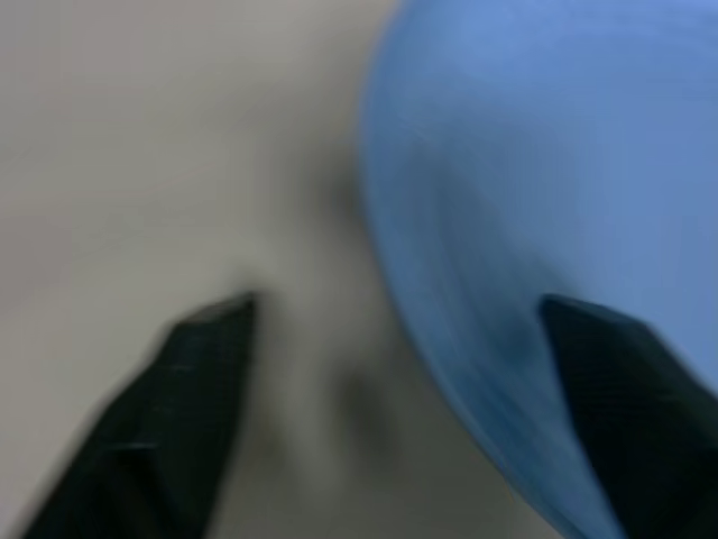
How much distance separates the camera from pixel x=480, y=172? Answer: 116mm
Check whether the distance from the camera to pixel x=523, y=248 is below 70mm. Return a boolean. Answer: false
How far does the camera sit from pixel x=404, y=441? Answer: 97mm
Straight-line distance, pixel x=480, y=172 to pixel x=471, y=316? Answer: 39mm
How far is pixel x=471, y=316 from where the picture was taken? Answer: 103mm
Guess how far pixel x=263, y=407 is from the lens. Answer: 98mm
